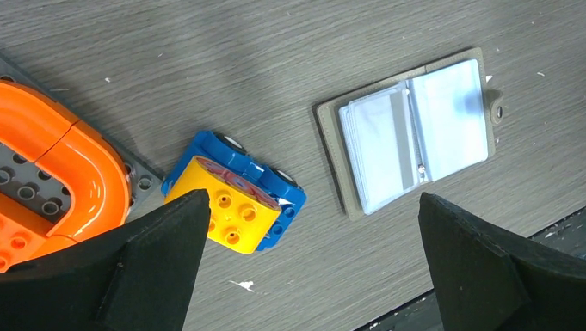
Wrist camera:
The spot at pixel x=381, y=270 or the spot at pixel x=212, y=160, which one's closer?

The spot at pixel x=212, y=160.

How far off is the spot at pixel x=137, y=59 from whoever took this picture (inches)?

9.8 in.

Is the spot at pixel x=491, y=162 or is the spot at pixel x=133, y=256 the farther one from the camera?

The spot at pixel x=491, y=162.

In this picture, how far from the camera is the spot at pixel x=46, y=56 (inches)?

9.2 in.

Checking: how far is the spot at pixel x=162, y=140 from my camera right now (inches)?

10.5 in.

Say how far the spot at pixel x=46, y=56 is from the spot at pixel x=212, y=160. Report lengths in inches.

4.7 in.

